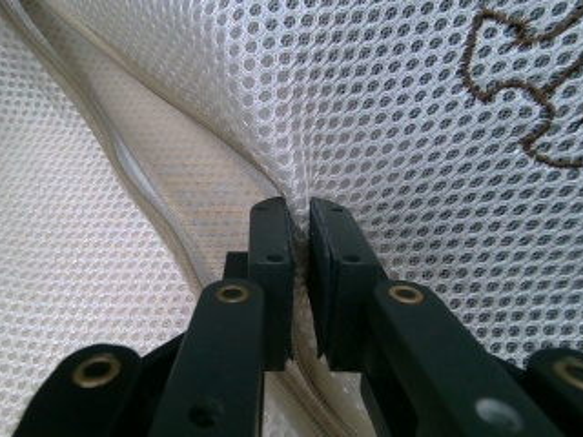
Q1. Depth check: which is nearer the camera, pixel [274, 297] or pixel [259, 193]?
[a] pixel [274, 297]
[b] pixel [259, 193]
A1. a

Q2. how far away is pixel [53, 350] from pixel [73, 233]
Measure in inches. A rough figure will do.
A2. 2 inches

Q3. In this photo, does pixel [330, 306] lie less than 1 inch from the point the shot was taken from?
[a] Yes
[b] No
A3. b

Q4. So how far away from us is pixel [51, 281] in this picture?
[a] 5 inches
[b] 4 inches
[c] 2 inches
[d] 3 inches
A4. a

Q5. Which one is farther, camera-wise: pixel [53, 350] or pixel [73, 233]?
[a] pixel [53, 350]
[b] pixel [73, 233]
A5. b

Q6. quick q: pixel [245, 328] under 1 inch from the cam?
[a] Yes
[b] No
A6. b

